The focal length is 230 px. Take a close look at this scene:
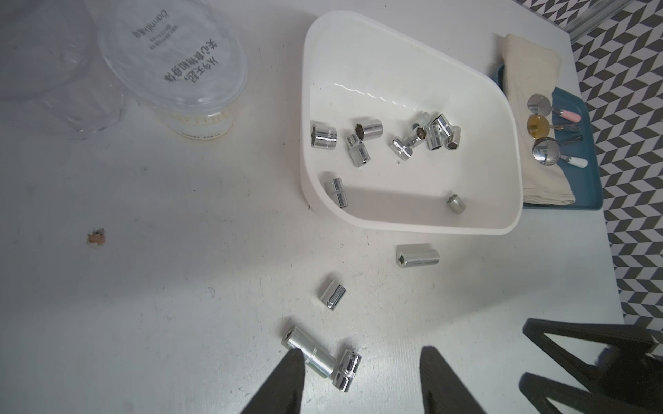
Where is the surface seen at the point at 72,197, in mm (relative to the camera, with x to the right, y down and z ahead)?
(-184, -13, 156)

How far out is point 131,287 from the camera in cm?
16.2

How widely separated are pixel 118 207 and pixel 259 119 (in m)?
0.124

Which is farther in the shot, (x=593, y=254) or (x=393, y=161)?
(x=593, y=254)

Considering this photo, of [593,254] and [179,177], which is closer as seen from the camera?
[179,177]

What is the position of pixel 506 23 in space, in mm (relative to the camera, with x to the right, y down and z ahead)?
(308, -355, 450)

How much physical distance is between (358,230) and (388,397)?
0.519 feet

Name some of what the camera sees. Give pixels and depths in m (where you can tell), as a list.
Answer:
- clear lid (43,46)
- clear plastic cup (172,71)
- box (394,89): 0.270 m

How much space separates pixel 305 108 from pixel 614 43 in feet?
2.594

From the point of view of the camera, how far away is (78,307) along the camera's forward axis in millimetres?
150

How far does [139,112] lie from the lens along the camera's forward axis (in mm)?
177

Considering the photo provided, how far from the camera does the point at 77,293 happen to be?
151mm

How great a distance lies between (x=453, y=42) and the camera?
0.368 m

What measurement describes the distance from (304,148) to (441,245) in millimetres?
210

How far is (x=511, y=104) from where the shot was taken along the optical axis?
0.370 meters

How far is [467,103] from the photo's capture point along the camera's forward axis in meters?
0.292

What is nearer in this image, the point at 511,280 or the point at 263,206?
the point at 263,206

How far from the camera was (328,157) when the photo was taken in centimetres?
24.0
